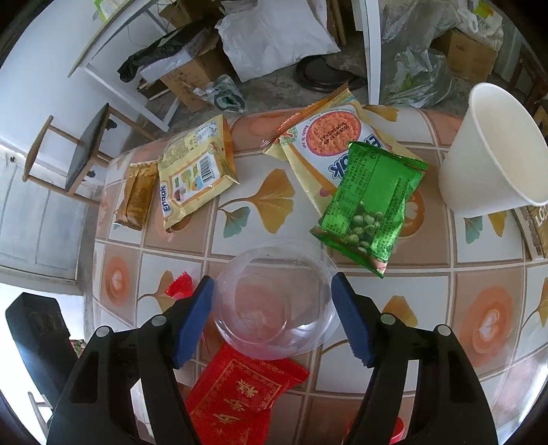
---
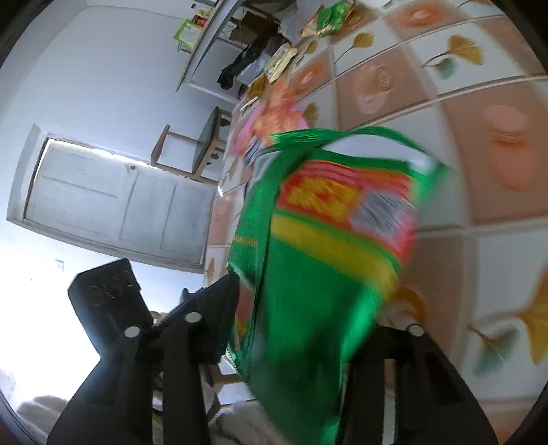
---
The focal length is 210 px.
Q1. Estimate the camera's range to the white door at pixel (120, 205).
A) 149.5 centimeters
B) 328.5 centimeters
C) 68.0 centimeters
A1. A

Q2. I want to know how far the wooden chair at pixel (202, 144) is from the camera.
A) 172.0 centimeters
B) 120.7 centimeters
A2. B

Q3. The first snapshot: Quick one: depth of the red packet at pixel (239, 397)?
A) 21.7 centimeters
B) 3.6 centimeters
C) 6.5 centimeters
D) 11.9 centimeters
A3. D

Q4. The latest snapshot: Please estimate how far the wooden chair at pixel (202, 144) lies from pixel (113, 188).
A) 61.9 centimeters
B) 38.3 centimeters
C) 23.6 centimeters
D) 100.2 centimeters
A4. D

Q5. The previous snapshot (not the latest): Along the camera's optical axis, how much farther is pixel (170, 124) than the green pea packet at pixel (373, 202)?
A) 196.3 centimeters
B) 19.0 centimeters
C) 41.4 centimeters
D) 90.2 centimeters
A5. D

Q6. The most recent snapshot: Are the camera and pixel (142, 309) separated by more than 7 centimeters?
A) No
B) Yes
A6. B

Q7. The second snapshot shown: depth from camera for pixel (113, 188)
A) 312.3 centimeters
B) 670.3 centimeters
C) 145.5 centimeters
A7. C

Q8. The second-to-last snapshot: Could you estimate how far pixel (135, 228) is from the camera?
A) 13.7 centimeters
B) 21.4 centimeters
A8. B

